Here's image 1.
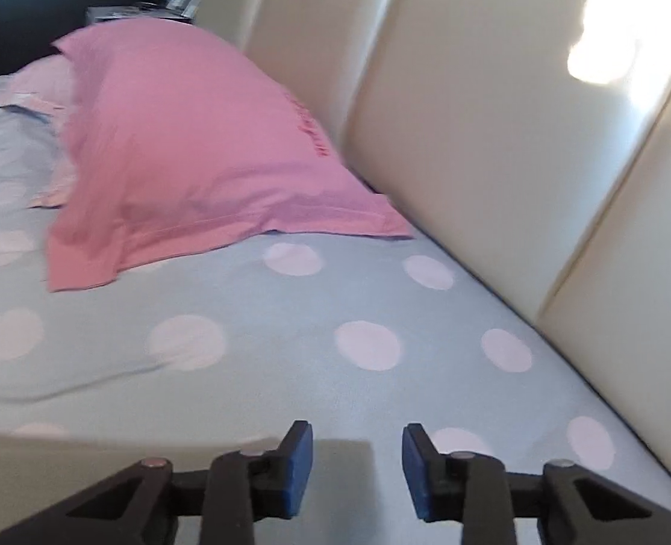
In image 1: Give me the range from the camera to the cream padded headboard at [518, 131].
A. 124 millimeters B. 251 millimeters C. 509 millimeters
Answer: C
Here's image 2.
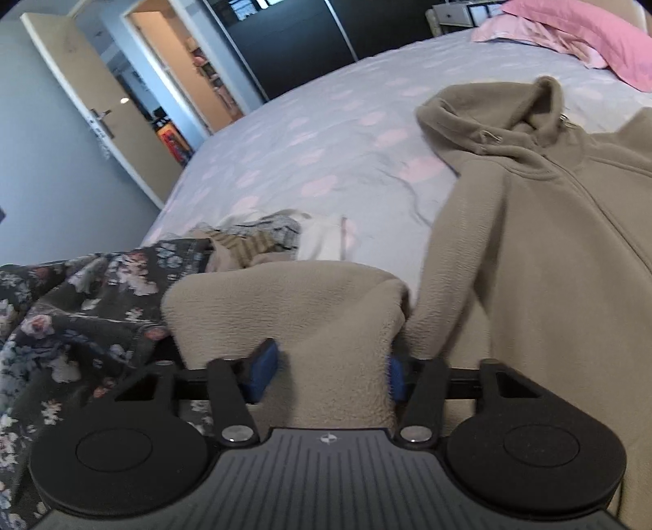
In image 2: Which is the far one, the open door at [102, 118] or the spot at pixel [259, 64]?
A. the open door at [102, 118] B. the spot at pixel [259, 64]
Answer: B
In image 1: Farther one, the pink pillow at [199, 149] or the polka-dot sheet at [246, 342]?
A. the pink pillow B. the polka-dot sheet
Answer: A
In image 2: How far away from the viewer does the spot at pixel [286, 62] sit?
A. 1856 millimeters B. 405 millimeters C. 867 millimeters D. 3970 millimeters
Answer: A
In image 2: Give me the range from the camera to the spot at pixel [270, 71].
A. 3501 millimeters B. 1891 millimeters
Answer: B
